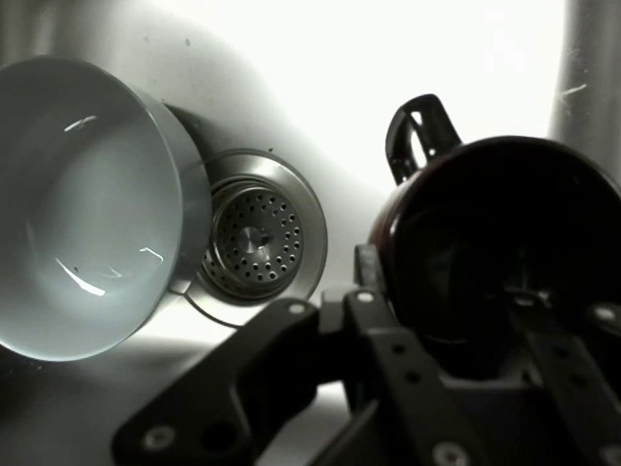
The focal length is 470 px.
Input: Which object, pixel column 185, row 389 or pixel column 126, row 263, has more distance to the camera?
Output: Pixel column 126, row 263
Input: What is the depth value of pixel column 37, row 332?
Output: 12.2 inches
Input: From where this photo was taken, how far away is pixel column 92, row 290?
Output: 13.8 inches
